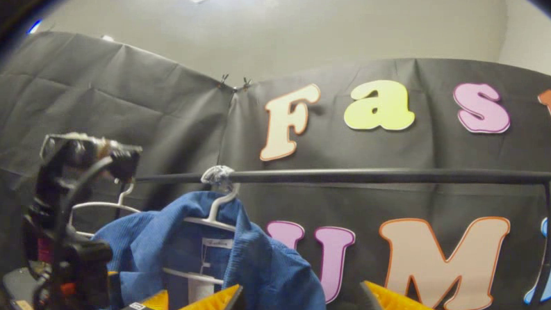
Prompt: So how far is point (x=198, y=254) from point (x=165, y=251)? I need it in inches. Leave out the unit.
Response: 2.1

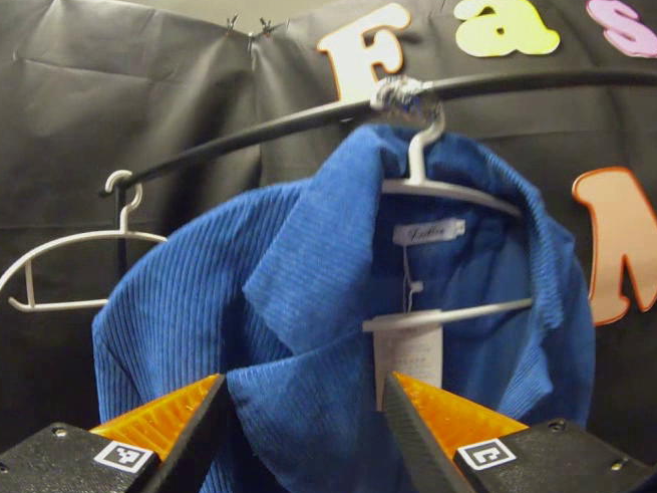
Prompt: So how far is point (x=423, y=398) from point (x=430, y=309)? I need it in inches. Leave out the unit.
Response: 3.9

